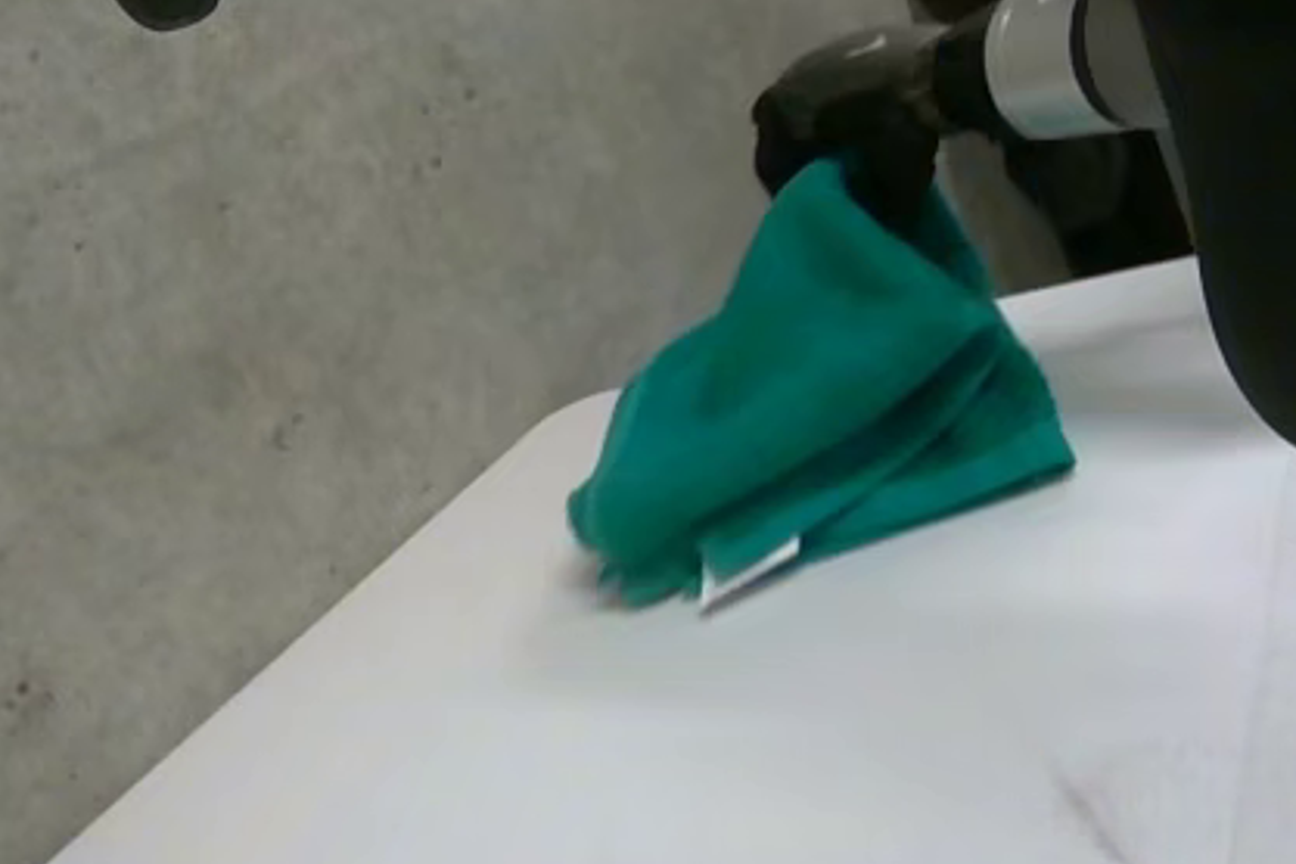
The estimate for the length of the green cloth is 0.187 m.
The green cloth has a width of 0.133 m.
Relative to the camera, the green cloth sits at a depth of 0.525 m.
